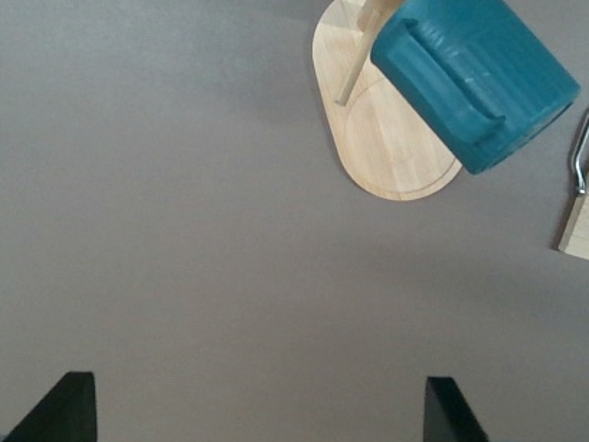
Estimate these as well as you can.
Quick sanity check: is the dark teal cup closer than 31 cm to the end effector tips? Yes.
